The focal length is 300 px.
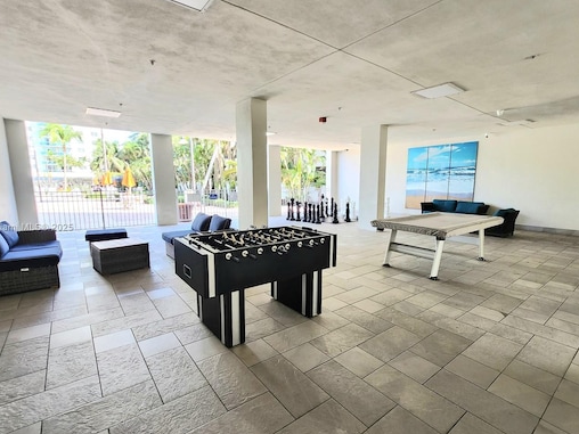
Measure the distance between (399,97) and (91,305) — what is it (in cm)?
556

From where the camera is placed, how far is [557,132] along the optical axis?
7986 millimetres

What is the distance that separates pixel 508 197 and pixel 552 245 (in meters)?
2.59

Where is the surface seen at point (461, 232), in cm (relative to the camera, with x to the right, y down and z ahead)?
(273, 27, 469)

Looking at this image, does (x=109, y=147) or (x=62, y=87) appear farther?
(x=109, y=147)

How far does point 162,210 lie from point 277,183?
14.1ft

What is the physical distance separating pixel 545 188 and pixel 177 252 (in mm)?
9896

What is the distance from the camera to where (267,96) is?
5090 millimetres

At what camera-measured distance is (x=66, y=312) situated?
10.9ft

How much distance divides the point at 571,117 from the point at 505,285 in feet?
18.1

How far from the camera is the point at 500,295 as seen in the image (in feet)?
12.5

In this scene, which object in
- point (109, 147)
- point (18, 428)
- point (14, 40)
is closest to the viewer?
point (18, 428)

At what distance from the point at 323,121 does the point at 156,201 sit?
572 cm

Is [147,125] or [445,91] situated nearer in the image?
[445,91]

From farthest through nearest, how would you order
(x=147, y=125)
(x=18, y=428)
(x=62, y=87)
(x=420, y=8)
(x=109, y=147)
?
(x=109, y=147) > (x=147, y=125) > (x=62, y=87) > (x=420, y=8) > (x=18, y=428)

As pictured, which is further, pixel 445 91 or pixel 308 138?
pixel 308 138

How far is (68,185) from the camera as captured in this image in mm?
14805

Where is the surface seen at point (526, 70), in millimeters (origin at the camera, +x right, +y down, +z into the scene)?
(3109, -1922, 3948)

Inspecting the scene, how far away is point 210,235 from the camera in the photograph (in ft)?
10.6

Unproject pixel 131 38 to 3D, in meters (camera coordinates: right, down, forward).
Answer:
(-1.62, -1.83, 3.13)

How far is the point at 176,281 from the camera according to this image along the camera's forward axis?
14.2ft

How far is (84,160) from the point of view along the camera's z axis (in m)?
18.1

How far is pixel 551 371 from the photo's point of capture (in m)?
2.28
